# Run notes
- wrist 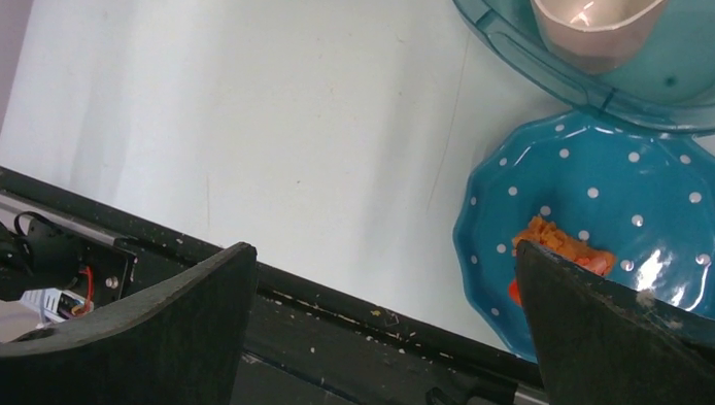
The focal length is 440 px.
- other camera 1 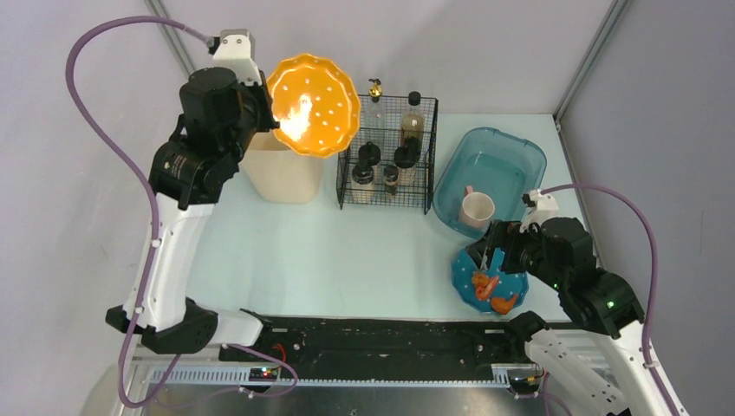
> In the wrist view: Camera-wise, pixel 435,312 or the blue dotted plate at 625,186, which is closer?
Going with the blue dotted plate at 625,186.
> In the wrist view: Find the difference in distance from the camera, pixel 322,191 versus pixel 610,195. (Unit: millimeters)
121mm farther.
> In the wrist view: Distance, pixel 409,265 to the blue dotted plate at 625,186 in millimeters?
Roughly 185mm.
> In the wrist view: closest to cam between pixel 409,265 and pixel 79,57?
Looks like pixel 409,265.
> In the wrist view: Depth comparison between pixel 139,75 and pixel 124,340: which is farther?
Pixel 139,75, I'd say.
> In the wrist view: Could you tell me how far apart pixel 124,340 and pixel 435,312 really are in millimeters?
Best guess: 332mm.
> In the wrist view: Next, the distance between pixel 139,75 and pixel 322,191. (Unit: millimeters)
I get 308mm.
